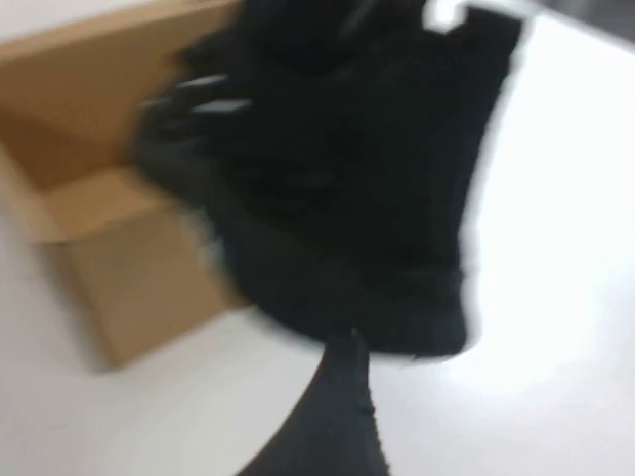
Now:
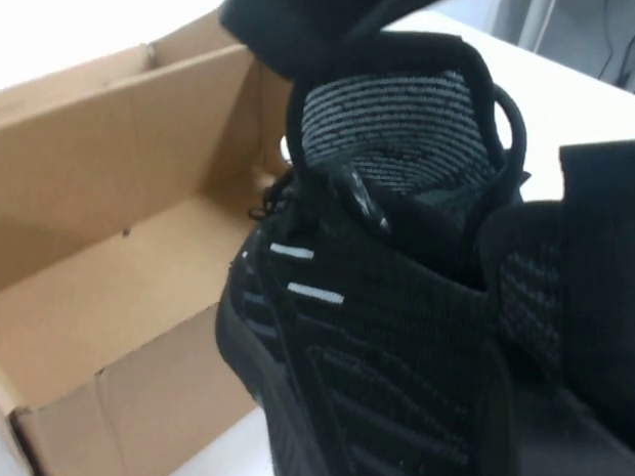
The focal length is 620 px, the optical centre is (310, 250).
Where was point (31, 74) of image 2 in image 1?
[108, 7]
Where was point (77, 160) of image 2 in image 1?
[143, 76]
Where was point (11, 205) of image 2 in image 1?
[87, 111]
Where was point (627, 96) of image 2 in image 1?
out of view
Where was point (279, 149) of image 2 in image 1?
hidden
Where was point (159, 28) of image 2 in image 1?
out of view
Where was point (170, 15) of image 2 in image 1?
out of view
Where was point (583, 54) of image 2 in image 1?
out of view
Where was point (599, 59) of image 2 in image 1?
out of view
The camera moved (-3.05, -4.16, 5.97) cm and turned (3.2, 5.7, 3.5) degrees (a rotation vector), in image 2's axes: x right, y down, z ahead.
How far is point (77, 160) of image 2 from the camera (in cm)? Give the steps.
Same point in image 1: (143, 76)
Lens distortion: small
Corrected for the turn = (143, 76) rotated by (-3.2, -5.7, -3.5) degrees = (68, 120)
Parallax in y = 120 - 160 = -40 px
Pixels from centre = 120 - 250 = -130 px
Depth = (focal length * move down - pixels from centre * move ahead) / parallax = (620 * (-4.16) - (-130) * 5.97) / (-40) = (-2579.2 - (-776.1)) / (-40) = -1803.1 / (-40) = 45.1 cm
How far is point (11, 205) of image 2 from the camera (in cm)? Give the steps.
Same point in image 1: (87, 111)
Lens distortion: small
Corrected for the turn = (87, 111) rotated by (-3.2, -5.7, -3.5) degrees = (10, 158)
Parallax in y = 158 - 205 = -47 px
Pixels from centre = 158 - 250 = -92 px
Depth = (focal length * move down - pixels from centre * move ahead) / parallax = (620 * (-4.16) - (-92) * 5.97) / (-47) = (-2579.2 - (-549.24)) / (-47) = -2029.96 / (-47) = 43.2 cm
